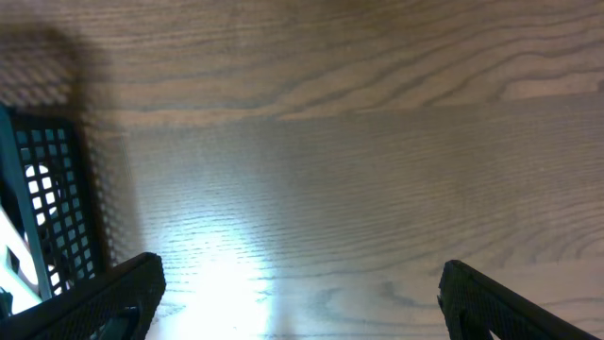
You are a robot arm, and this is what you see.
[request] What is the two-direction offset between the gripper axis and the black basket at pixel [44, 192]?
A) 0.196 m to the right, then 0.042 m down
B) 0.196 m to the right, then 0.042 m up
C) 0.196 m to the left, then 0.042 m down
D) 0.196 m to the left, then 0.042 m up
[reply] C) 0.196 m to the left, then 0.042 m down
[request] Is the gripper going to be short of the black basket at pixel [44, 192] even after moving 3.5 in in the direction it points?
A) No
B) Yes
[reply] B) Yes
